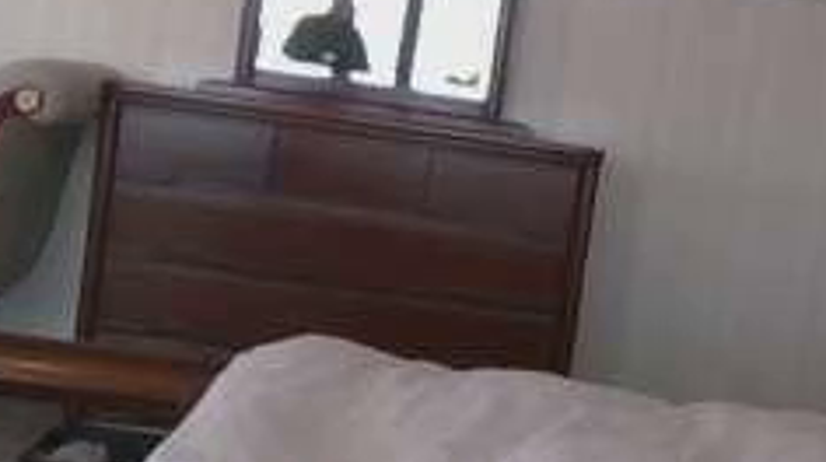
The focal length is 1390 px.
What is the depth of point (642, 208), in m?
3.795
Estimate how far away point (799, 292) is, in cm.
385.5
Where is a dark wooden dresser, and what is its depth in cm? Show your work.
Pixel: (257, 218)
Opposite edges: (91, 210), (583, 277)
Size in the image = sqrt((583 - 91)^2 + (277 - 210)^2) = 497 px
True size ≈ 114.8 cm
Depth = focal length * true size / size in the image = 1390 * 114.8 / 497 = 321.1 cm
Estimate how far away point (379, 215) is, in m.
3.225
